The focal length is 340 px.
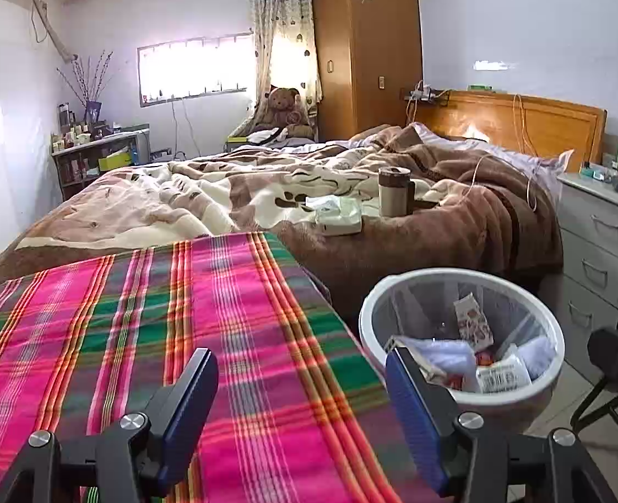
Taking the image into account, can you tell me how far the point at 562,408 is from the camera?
2.292 feet

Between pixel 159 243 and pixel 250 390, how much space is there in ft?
1.82

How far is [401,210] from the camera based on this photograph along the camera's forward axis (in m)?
0.84

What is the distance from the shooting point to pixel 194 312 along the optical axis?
38.1 centimetres

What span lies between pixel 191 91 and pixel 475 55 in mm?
2111

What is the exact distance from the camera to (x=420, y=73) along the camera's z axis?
2.06 m

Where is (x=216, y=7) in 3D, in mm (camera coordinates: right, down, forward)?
(-746, -2007, 2184)

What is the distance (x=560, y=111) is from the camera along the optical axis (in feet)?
3.39

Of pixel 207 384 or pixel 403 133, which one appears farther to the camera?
pixel 403 133

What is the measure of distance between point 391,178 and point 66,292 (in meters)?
0.75

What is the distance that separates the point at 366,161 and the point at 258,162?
538mm

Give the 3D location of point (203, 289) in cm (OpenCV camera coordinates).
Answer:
(-13.7, 4.8, 42.5)

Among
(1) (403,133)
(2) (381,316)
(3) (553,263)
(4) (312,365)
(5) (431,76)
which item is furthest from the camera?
(5) (431,76)

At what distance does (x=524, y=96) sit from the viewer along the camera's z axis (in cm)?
121.1

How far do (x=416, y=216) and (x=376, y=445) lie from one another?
0.67m

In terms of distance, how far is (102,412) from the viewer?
0.24 meters

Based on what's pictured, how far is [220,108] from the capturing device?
255.8 cm

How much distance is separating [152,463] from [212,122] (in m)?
2.85

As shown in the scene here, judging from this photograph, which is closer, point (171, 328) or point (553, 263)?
point (171, 328)

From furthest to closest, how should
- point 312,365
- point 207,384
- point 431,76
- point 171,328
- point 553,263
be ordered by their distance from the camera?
point 431,76
point 553,263
point 171,328
point 312,365
point 207,384

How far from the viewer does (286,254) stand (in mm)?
519

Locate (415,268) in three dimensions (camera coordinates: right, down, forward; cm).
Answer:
(24.3, 3.8, 75.1)

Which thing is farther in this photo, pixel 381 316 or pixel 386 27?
pixel 386 27
